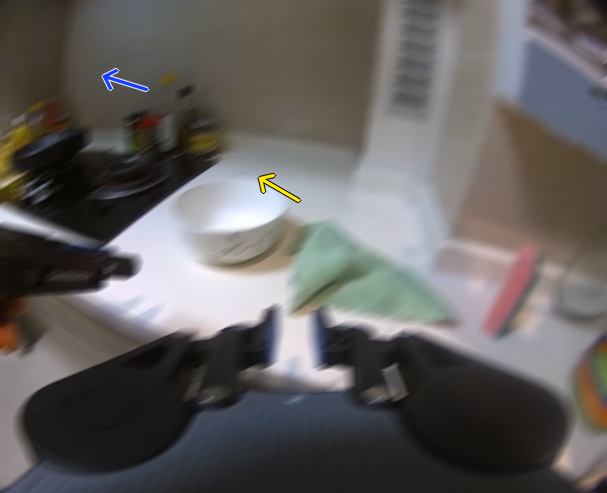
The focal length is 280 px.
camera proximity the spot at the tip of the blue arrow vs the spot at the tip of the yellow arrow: the spot at the tip of the yellow arrow
